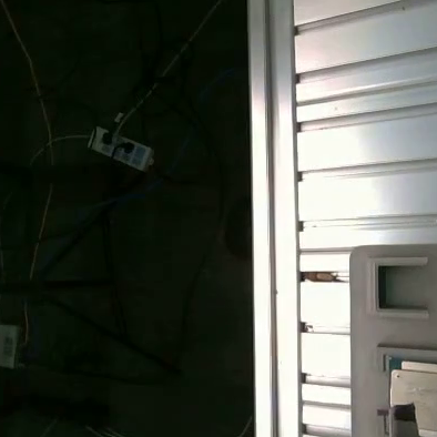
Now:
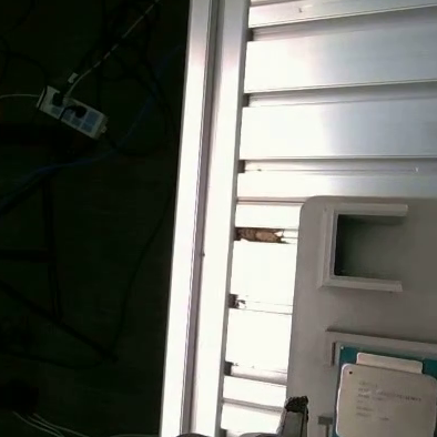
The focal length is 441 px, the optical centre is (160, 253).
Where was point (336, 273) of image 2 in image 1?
[381, 306]
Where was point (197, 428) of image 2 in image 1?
[283, 426]
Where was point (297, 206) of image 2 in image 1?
[347, 254]
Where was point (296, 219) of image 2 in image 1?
[347, 263]
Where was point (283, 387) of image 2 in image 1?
[348, 390]
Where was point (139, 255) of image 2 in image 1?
[194, 275]
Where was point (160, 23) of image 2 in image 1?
[195, 61]
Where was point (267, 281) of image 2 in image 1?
[329, 310]
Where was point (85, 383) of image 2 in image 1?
[153, 397]
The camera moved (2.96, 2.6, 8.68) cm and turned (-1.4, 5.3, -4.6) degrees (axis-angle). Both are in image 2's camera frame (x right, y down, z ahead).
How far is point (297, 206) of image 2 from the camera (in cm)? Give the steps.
In image 1: (347, 254)
Lens distortion: small
With the camera's turn undone = (347, 254) rotated by (1.4, -5.3, 4.6) degrees = (300, 256)
Parallax in y = 256 - 206 = 50 px
Pixels from centre = 256 - 253 = 3 px
Depth = (focal length × move down - pixels from centre × move ahead) / parallax = (441 × 2.6 - 3 × 8.68) / 50 = (1146.6 - 26.04) / 50 = 1120.56 / 50 = 22.4 cm
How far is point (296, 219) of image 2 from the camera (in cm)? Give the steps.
In image 1: (347, 263)
Lens distortion: small
With the camera's turn undone = (347, 263) rotated by (1.4, -5.3, 4.6) degrees = (300, 265)
Parallax in y = 265 - 219 = 46 px
Pixels from centre = 265 - 253 = 12 px
Depth = (focal length × move down - pixels from centre × move ahead) / parallax = (441 × 2.6 - 12 × 8.68) / 46 = (1146.6 - 104.16) / 46 = 1042.44 / 46 = 22.7 cm
